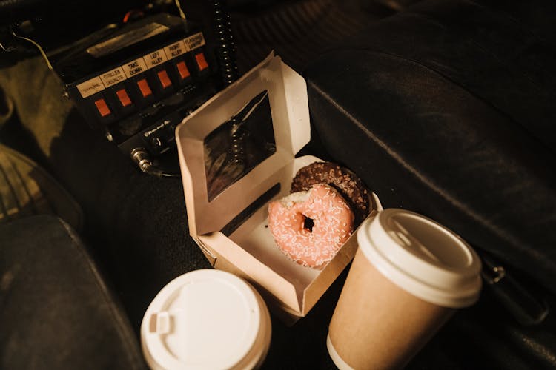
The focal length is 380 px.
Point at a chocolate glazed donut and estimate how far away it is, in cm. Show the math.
Location: (338, 182)
Opposite edges: (301, 169), (370, 203)
Apparent span = sqrt((370 - 301)^2 + (203 - 169)^2) = 77 px
Actual span: about 7.4 cm
Distance = focal length * actual span / apparent span = 380 * 7.4 / 77 = 36.5 cm
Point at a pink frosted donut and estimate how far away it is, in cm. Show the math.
Location: (302, 230)
Opposite edges: (273, 237), (352, 212)
Apparent span = sqrt((352 - 273)^2 + (237 - 212)^2) = 83 px
Actual span: about 7.4 cm
Distance = focal length * actual span / apparent span = 380 * 7.4 / 83 = 33.9 cm
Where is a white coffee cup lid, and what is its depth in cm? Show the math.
Location: (421, 257)
Opposite edges: (363, 222), (479, 291)
Apparent span = sqrt((479 - 363)^2 + (291 - 222)^2) = 135 px
Actual span: about 8.6 cm
Distance = focal length * actual span / apparent span = 380 * 8.6 / 135 = 24.2 cm
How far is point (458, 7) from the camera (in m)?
0.38
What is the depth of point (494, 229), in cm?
26.7
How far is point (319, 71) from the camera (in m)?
0.36
